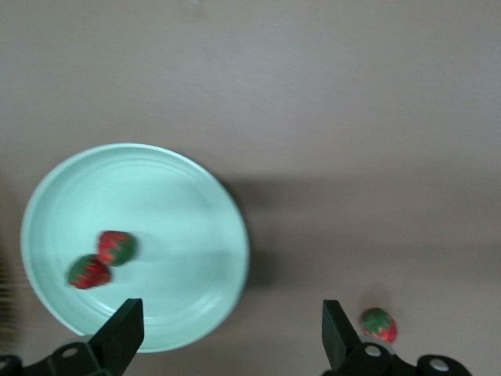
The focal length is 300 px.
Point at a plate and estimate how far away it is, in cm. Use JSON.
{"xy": [145, 191], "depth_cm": 28.1}
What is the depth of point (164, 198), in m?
0.283
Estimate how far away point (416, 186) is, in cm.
28.8
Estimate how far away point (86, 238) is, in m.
0.288
